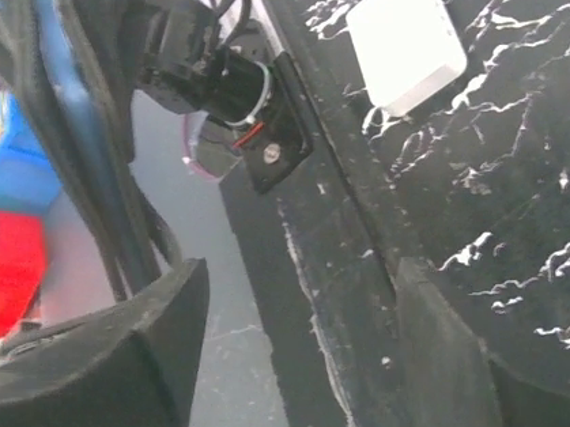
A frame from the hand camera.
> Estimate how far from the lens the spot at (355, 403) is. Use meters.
Its depth is about 0.397 m.
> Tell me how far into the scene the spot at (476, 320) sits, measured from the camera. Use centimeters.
The spot at (476, 320) sits about 9.7 cm away.
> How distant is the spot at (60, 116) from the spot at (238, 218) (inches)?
My estimate is 15.0 in.
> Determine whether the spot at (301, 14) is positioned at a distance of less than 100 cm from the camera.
Yes.
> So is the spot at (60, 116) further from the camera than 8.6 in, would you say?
No.
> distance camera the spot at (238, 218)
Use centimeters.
Somewhere near 54.5 cm.
